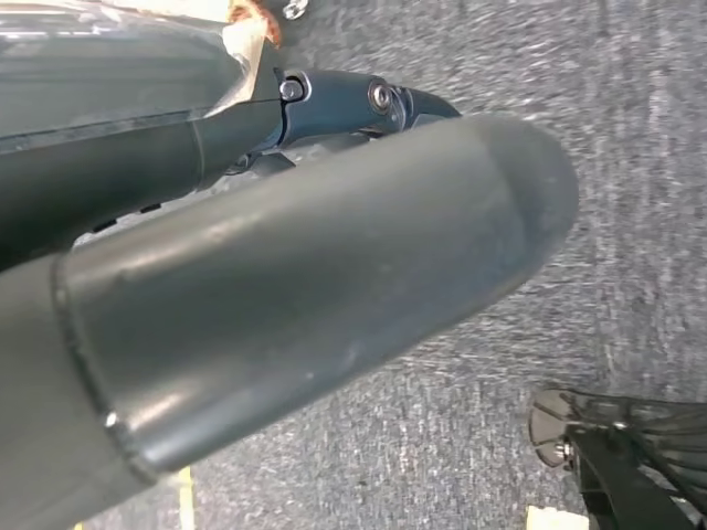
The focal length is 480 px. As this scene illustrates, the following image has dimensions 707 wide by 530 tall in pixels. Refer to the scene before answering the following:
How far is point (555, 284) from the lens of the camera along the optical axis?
359mm

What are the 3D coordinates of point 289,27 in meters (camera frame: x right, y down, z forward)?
(-0.062, -0.232, 0.466)

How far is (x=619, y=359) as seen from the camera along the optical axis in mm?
339

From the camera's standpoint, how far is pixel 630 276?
1.088ft

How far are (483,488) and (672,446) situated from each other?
150 millimetres

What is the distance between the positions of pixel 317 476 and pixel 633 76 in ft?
1.492

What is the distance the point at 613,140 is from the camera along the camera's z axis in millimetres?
330

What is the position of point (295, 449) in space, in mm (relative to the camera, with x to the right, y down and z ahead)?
(-62, 200, 514)

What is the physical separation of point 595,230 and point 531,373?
0.120 metres

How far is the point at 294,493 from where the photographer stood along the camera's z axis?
52.2cm

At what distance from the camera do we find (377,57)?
42.0 centimetres

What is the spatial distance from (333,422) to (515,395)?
19.0 cm

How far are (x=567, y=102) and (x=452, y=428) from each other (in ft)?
0.910

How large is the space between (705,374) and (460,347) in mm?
170

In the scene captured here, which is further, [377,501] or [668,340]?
[377,501]

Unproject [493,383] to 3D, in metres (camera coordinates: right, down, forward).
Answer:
(0.115, 0.097, 0.390)

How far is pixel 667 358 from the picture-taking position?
0.323m

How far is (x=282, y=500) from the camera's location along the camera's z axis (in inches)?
20.99

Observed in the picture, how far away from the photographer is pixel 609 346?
1.121 feet

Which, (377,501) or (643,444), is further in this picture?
(377,501)
